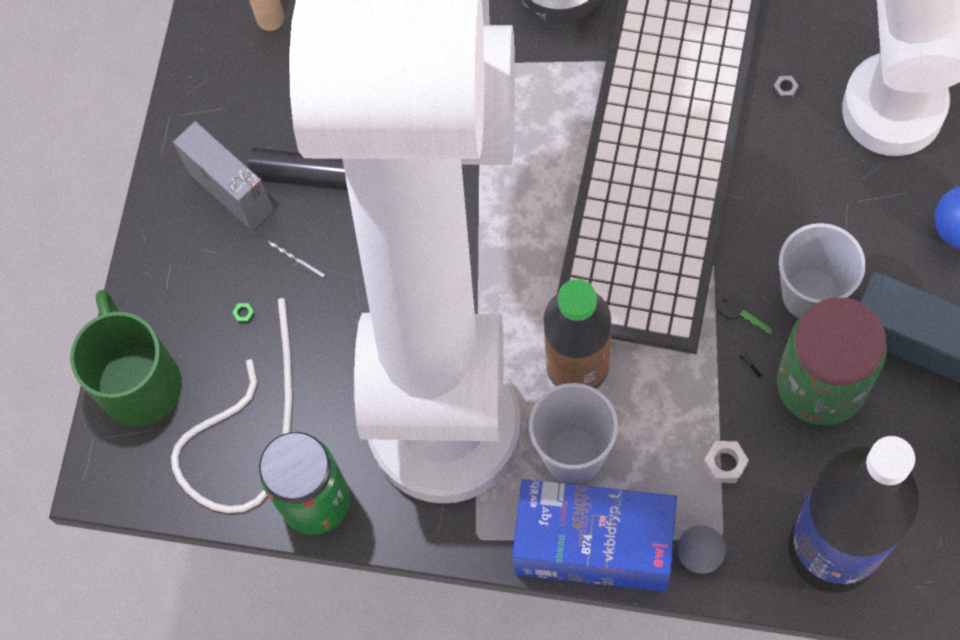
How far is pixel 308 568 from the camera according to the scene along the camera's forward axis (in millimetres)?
2482

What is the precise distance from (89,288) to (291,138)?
106.4cm

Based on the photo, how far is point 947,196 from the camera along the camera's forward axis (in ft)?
5.11

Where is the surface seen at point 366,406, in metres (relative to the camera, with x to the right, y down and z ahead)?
(-0.087, 0.066, 1.368)

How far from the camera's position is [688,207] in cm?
159.3

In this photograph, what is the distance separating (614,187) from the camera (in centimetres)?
160.3

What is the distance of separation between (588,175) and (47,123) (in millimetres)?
1358

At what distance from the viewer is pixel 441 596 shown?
2.46 meters

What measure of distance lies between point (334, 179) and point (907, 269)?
0.52 m

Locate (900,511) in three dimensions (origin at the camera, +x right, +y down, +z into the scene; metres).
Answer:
(0.305, 0.139, 1.297)

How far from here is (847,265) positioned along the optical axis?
1540 mm

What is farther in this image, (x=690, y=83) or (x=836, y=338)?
(x=690, y=83)

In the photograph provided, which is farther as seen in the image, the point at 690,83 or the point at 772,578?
the point at 690,83

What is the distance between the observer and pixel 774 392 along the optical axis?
155.3 centimetres

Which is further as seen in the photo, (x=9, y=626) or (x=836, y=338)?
(x=9, y=626)

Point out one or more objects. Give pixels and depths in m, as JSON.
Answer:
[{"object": "nut", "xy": [241, 308], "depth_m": 1.600}, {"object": "box", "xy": [223, 175], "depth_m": 1.569}]

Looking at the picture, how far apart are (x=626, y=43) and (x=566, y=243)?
7.84 inches

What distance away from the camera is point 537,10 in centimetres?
166.5
